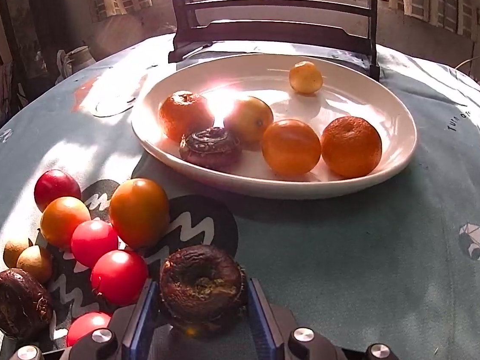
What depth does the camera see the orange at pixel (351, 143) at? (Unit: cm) 14.3cm.
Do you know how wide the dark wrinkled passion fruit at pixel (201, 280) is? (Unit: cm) 3.7cm.
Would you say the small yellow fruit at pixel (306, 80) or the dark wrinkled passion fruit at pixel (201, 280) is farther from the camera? The small yellow fruit.
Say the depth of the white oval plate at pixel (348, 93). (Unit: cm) 23.8cm.
